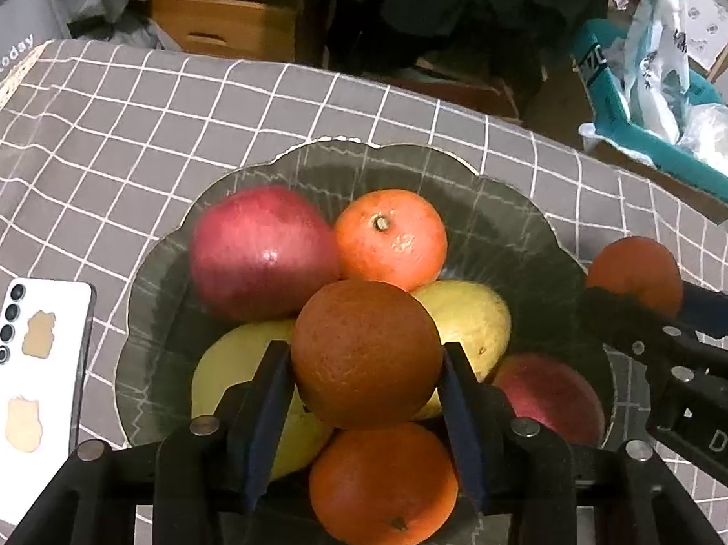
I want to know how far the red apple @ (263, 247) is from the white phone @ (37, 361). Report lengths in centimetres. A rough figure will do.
17 cm.
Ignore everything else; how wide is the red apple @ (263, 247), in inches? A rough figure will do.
3 in.
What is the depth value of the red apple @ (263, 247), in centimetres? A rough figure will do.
16 cm.
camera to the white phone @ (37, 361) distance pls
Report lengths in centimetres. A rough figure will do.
17 cm.
